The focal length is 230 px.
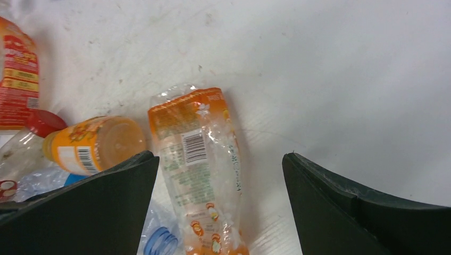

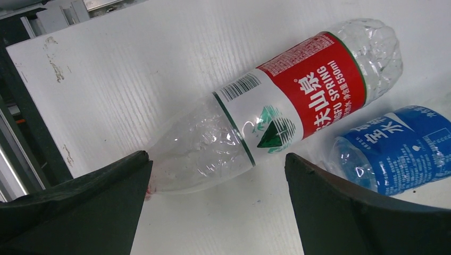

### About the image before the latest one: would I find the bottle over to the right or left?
left

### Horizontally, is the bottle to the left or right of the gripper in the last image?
right

